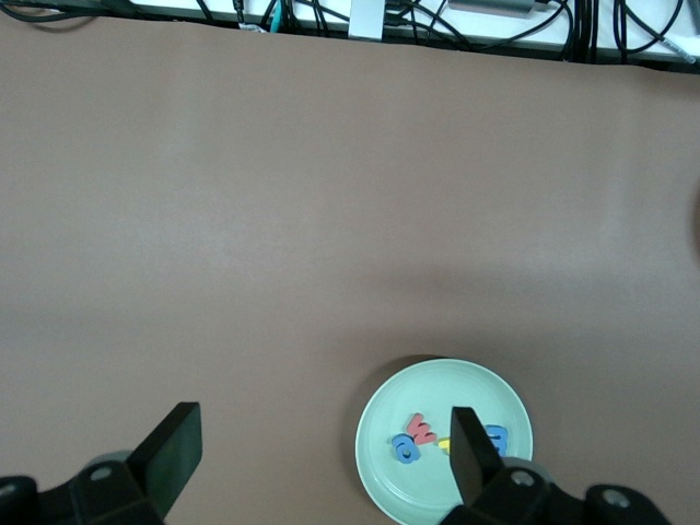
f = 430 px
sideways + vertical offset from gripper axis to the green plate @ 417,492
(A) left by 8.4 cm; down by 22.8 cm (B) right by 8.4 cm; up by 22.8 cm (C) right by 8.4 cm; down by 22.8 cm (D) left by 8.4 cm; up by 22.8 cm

(C) right by 8.4 cm; down by 22.8 cm

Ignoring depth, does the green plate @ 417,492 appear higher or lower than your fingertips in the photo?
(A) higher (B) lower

(B) lower

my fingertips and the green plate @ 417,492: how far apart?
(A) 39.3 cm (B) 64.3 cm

(A) 39.3 cm

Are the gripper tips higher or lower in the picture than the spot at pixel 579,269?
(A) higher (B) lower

(B) lower

